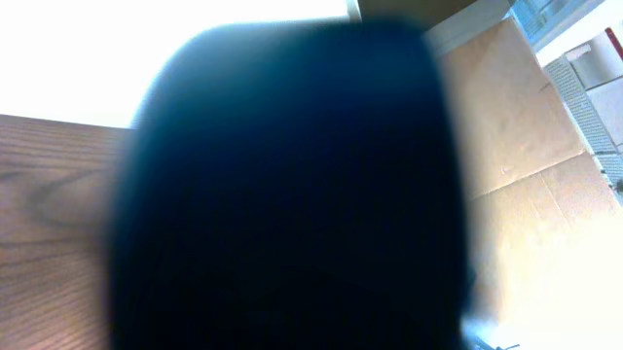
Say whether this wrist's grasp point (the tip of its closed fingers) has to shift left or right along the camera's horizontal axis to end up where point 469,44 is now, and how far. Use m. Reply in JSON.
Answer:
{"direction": "right", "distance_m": 0.426}

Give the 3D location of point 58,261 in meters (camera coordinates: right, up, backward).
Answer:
(-0.243, -0.082, -0.299)

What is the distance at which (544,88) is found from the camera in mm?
814

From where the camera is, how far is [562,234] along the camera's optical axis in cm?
82.5

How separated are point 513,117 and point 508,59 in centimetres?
15.2

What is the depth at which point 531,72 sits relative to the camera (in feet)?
2.687

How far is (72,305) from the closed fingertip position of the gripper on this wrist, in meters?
0.311

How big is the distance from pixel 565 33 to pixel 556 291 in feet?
7.301

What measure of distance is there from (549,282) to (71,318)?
1.021 meters

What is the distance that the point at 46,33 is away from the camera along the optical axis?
0.258 metres

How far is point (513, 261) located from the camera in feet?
2.805

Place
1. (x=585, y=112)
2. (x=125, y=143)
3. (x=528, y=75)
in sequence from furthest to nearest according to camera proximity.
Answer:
(x=585, y=112) → (x=528, y=75) → (x=125, y=143)

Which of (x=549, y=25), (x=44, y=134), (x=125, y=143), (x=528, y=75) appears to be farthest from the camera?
(x=549, y=25)

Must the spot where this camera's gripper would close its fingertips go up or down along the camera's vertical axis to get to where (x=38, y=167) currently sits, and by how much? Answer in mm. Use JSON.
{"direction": "up", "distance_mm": 41}

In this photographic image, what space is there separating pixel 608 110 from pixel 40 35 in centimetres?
340.0

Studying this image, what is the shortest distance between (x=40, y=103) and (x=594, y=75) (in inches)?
133.38

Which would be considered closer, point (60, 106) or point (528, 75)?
point (60, 106)

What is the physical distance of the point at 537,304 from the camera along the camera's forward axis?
84.1 centimetres

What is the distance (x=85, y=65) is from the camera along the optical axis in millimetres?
310

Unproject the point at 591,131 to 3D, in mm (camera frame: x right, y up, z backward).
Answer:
(2222, 347, -2506)

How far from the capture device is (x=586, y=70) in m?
2.499

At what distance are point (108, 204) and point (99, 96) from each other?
12.8 centimetres

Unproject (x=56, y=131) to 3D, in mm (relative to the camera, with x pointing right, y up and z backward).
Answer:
(-294, 50, -358)

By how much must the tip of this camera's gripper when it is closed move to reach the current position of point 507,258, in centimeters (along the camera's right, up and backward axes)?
(53.1, -19.4, -76.3)

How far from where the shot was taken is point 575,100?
2535 millimetres

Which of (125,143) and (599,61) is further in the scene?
(599,61)

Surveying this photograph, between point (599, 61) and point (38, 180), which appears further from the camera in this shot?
point (599, 61)
